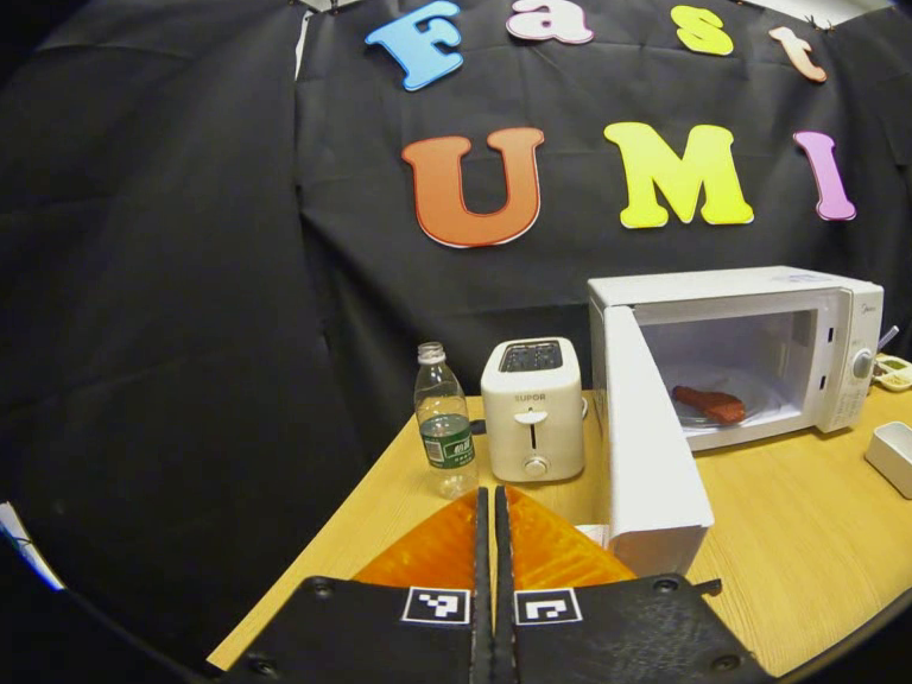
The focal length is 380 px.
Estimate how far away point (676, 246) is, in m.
0.770
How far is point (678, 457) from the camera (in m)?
0.131
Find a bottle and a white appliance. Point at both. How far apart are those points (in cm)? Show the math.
Bottle: pixel (439, 393), depth ≈ 39.9 cm
White appliance: pixel (530, 381), depth ≈ 42.3 cm
Offset in the image plane ≈ 9.9 cm
Depth offset = 42.3 - 39.9 = 2.4 cm
Total distance = √(offset in the image plane² + depth offset²) = √(9.9² + 2.4²) = 10.2 cm
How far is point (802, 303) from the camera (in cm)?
35.6
